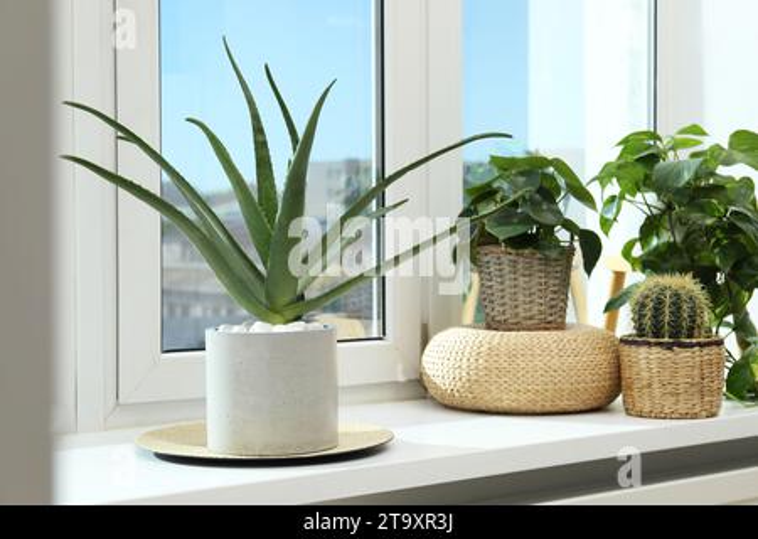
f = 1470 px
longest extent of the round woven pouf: 0.9 feet
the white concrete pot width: 0.5 feet
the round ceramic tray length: 1.0 feet
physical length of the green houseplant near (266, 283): 1.6 feet
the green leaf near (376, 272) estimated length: 0.9 feet
